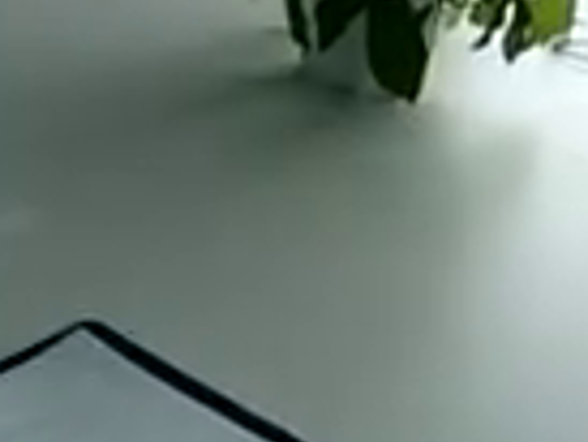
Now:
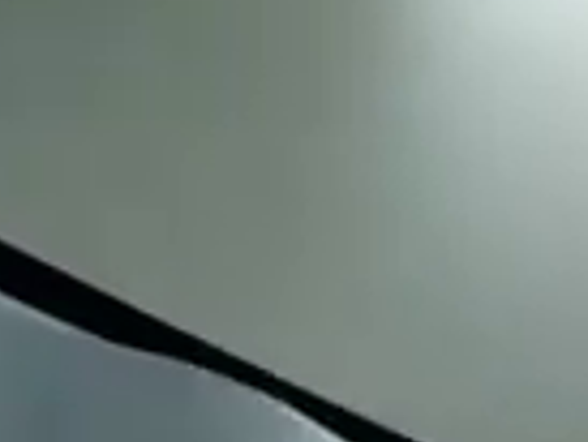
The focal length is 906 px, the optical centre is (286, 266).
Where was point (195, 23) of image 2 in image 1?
[367, 310]
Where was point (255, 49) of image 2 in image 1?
[405, 334]
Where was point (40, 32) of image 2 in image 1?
[273, 300]
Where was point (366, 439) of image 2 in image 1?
out of view
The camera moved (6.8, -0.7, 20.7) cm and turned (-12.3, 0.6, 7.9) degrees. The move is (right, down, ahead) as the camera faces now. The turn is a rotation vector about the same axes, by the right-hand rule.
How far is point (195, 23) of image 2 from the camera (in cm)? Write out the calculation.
Same point in image 1: (367, 310)
Lens distortion: too large to triangulate
Depth ≈ 30.7 cm
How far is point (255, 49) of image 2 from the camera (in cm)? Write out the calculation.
Same point in image 1: (405, 334)
Lens distortion: small
Corrected for the turn = (405, 334) rotated by (12.3, -0.6, -7.9) degrees = (391, 123)
Parallax in x = 391 - 255 = 136 px
Pixels from centre = 391 - 286 = 105 px
Depth = (focal length · move right - pixels from centre · move ahead) / parallax = (906 · 6.8 - 105 · 20.7) / 136 = (6160.8 - 2173.5) / 136 = 3987.3 / 136 = 29.3 cm
